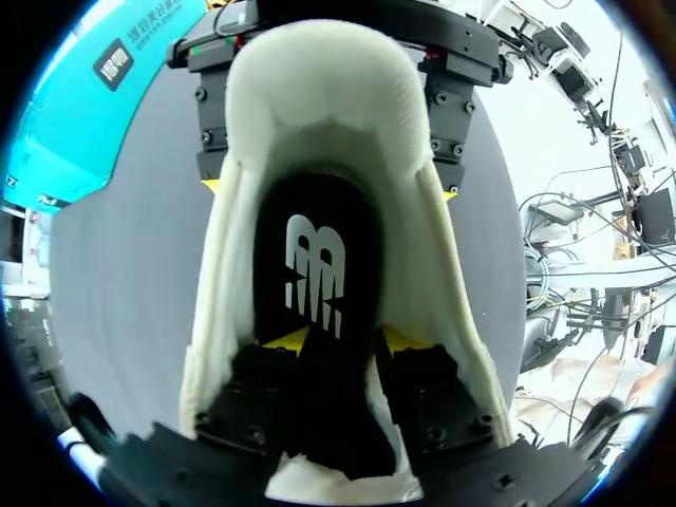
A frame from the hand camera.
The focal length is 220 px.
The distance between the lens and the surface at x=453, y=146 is 3.2 in.
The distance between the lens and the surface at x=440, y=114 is 2.9 in.
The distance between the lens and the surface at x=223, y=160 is 3.1 in.
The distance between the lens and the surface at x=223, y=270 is 2.3 in.
